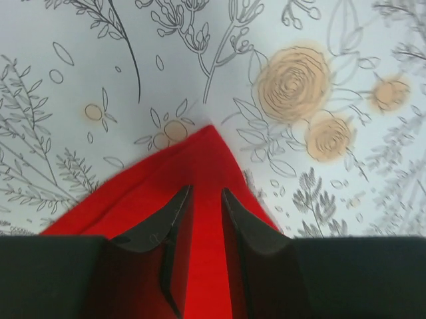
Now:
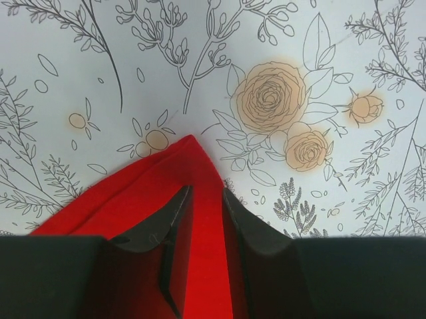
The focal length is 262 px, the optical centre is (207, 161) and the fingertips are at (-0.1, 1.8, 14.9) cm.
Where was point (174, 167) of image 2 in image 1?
[193, 159]
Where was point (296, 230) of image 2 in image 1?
[315, 221]
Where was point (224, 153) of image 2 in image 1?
[244, 144]
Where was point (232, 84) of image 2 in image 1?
[254, 70]
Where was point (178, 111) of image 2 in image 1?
[198, 101]
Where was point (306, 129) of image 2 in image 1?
[329, 117]
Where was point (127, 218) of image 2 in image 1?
[144, 212]
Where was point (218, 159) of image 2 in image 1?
[238, 149]
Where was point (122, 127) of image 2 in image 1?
[139, 119]
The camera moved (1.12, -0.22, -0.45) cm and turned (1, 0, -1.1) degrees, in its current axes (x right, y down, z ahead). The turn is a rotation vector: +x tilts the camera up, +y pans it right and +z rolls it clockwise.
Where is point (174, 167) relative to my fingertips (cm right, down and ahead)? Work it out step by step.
Match in image 1: (193, 159)
Lens distortion: small
Corrected for the turn = (193, 159) rotated by (-1, 0, 1.1) degrees = (193, 163)
Disparity in x = 193 − 174 = 19 px
Pixels from centre = 193 − 207 = -14 px
Depth = (focal length × move right − pixels from centre × move ahead) ÷ disparity = (262 × 1.12 − (-14) × (-0.45)) ÷ 19 = (293.44 − 6.3) ÷ 19 = 287.14 ÷ 19 = 15.1 cm
Right of the camera = (x − centre x) × depth ÷ focal length = (174 − 207) × 15.1 ÷ 262 = -1.9 cm
Down from the camera = (y − centre y) × depth ÷ focal length = (167 − 161) × 15.1 ÷ 262 = 0.3 cm
Offset = (right, down, depth) − fingertips = (-1.9, 0.3, 15.1) − (-0.1, 1.8, 14.9) = (-1.8, -1.5, 0.2) cm
Between the fingers? maybe
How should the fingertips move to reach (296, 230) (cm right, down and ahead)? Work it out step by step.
Match in image 1: (315, 221)
Lens distortion: small
Corrected for the turn = (315, 221) rotated by (-1, 0, 1.1) degrees = (314, 228)
Disparity in x = 314 − 296 = 18 px
Pixels from centre = 314 − 207 = 107 px
Depth = (focal length × move right − pixels from centre × move ahead) ÷ disparity = (262 × 1.12 − 107 × (-0.45)) ÷ 18 = (293.44 − (-48.15)) ÷ 18 = 341.59 ÷ 18 = 19.0 cm
Right of the camera = (x − centre x) × depth ÷ focal length = (296 − 207) × 19.0 ÷ 262 = 6.5 cm
Down from the camera = (y − centre y) × depth ÷ focal length = (230 − 161) × 19.0 ÷ 262 = 5.0 cm
Offset = (right, down, depth) − fingertips = (6.5, 5.0, 19.0) − (-0.1, 1.8, 14.9) = (6.6, 3.2, 4.1) cm
Between the fingers? no
